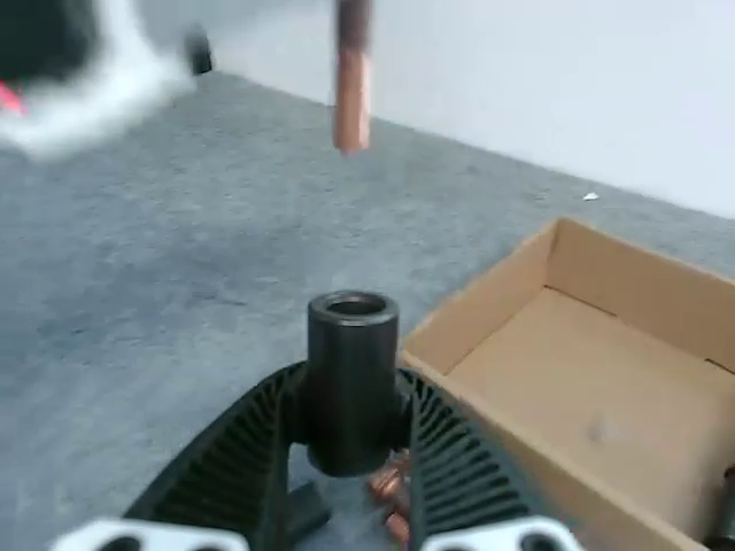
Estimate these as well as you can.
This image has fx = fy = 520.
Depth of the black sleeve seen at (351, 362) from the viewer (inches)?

Around 4.3 in.

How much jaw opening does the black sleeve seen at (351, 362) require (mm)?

Somewhere near 21 mm.

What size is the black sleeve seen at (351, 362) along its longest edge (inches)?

It's about 1.6 in long.

